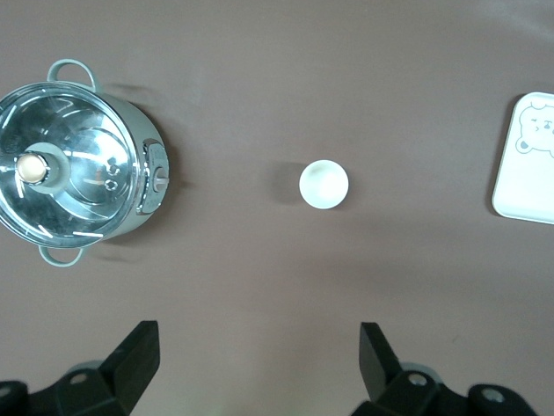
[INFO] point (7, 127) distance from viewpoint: 0.51 m
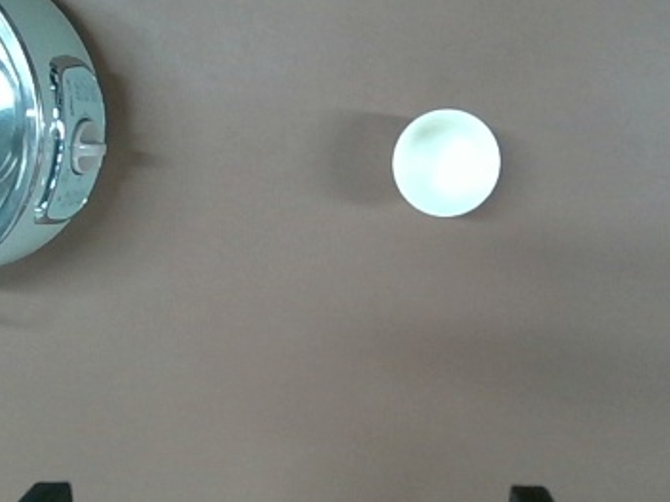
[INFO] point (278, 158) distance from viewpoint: 0.62 m
